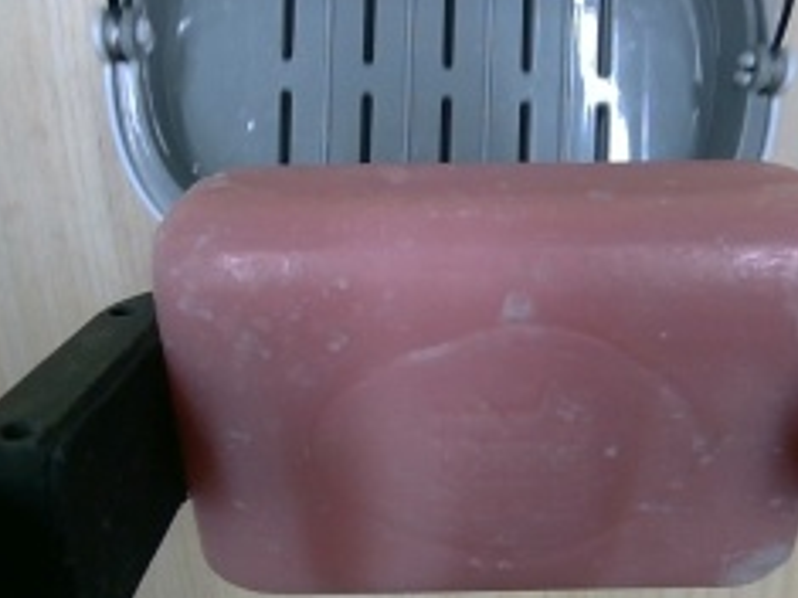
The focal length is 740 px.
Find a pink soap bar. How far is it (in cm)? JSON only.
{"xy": [507, 358], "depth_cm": 7.6}
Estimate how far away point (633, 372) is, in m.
0.077
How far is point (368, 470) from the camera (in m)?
0.082
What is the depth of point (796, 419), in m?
0.081
